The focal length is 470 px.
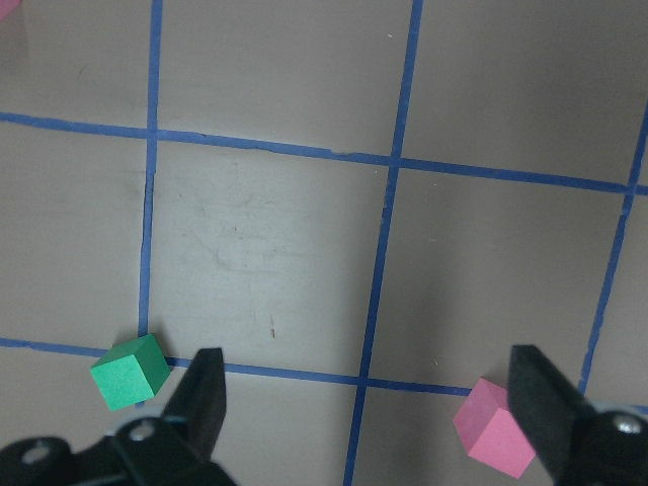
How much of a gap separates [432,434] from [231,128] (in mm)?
392

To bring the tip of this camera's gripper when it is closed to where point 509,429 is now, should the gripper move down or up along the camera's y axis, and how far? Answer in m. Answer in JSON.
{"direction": "down", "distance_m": 0.143}

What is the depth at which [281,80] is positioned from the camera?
1.481ft

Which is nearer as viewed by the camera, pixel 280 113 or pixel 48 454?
pixel 48 454

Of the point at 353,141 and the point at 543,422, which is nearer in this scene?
the point at 543,422

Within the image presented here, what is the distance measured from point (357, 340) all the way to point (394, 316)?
4.7cm

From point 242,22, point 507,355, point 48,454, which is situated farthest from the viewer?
point 507,355

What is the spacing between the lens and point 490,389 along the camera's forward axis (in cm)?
49.0

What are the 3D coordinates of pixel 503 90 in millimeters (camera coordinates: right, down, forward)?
(164, -145, 454)

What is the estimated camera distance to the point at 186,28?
1.450ft

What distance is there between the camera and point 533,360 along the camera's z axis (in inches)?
5.12

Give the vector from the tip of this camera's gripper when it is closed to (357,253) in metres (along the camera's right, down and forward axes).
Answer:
(0.015, -0.026, 0.326)

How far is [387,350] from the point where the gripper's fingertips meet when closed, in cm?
35.8

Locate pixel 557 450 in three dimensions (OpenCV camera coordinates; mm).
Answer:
(53, 50, 112)

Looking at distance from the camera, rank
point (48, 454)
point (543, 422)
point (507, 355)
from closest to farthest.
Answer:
point (48, 454) < point (543, 422) < point (507, 355)

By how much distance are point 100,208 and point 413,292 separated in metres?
0.329

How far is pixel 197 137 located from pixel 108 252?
15.1cm

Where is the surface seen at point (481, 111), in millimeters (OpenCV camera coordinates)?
(144, -125, 458)

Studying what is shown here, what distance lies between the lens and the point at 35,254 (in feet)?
1.586

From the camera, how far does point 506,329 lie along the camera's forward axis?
501 millimetres

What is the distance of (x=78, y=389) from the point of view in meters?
0.513

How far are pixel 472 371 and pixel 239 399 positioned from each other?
25.4 cm

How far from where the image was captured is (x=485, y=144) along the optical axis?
0.464 meters

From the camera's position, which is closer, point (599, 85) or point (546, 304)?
point (599, 85)

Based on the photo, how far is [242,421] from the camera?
52.2cm

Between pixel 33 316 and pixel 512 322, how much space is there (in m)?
0.504

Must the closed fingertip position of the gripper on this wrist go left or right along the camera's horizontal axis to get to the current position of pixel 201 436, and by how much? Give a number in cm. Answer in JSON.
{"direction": "left", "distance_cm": 4.4}
